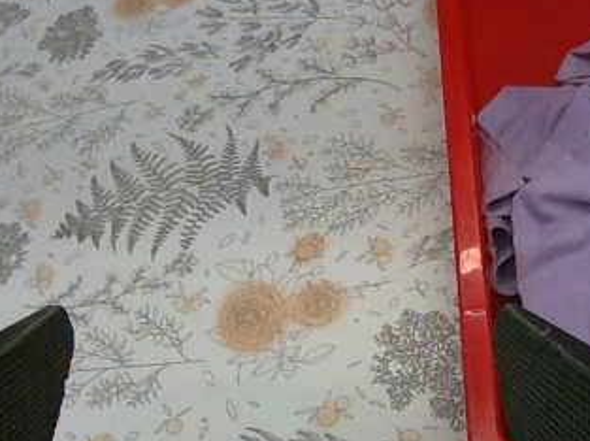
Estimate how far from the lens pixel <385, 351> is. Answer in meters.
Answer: 0.415 meters
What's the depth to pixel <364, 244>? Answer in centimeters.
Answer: 45.2 centimeters
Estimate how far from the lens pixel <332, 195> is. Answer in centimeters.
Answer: 47.5 centimeters
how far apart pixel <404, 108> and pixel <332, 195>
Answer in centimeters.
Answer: 7.9 centimeters
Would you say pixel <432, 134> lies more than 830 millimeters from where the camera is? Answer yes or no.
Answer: No
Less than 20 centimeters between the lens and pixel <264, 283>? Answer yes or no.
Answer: No
